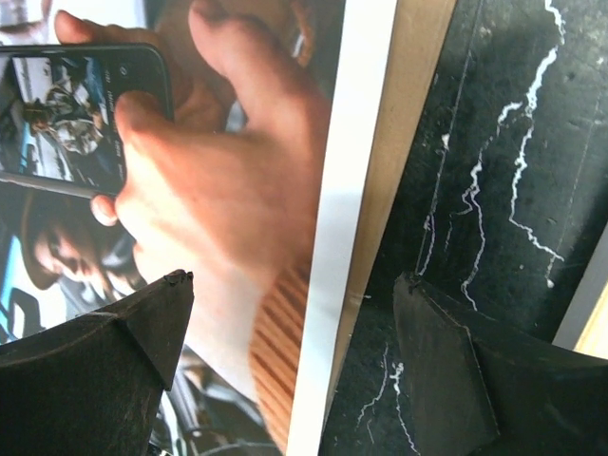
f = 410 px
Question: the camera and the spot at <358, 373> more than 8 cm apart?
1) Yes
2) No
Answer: 1

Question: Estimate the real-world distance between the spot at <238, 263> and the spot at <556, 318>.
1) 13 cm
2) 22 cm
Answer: 1

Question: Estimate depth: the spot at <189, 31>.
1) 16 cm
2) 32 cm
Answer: 1

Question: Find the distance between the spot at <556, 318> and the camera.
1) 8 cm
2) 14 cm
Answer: 2

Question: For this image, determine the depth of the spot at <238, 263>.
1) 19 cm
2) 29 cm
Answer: 1

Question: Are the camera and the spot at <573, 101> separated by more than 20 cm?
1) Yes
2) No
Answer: 2

